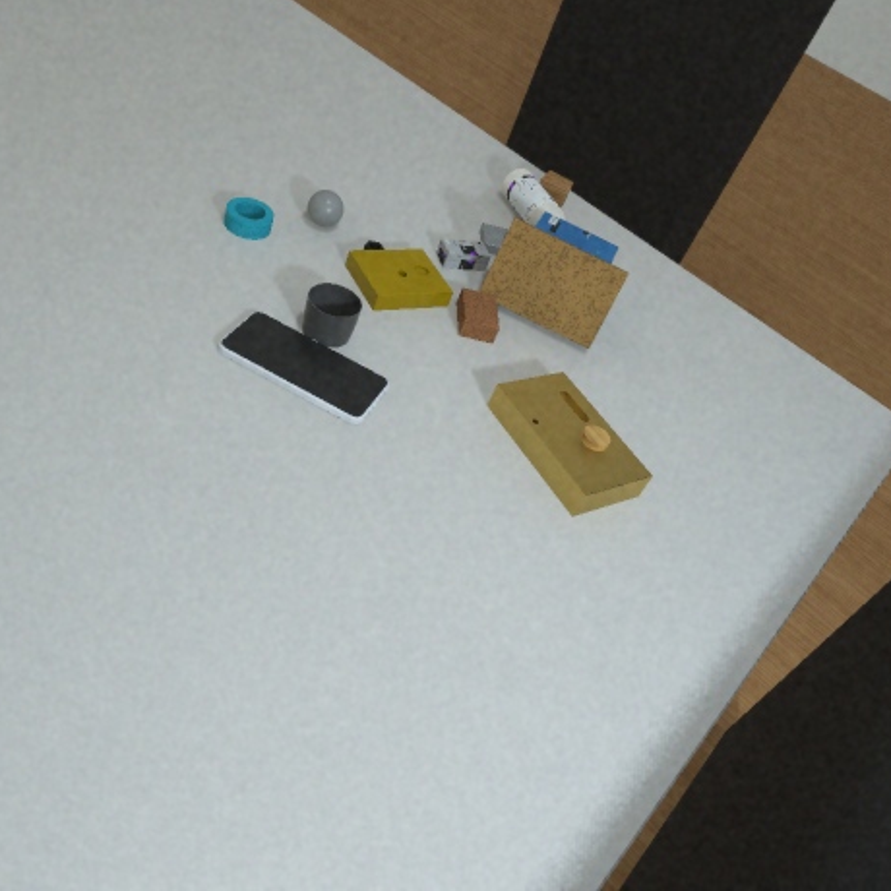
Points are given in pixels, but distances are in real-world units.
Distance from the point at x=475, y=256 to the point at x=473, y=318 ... 5 in
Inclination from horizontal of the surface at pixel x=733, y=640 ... 0°
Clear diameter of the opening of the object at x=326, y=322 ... 2 in
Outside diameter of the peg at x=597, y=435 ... 1 in
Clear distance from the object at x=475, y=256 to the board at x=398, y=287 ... 1 in
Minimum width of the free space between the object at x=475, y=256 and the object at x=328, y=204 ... 4 in
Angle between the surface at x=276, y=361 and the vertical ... 89°
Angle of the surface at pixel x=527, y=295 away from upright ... 23°
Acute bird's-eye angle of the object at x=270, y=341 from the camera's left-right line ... 22°
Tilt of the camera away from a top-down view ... 48°
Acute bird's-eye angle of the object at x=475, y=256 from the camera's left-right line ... 19°
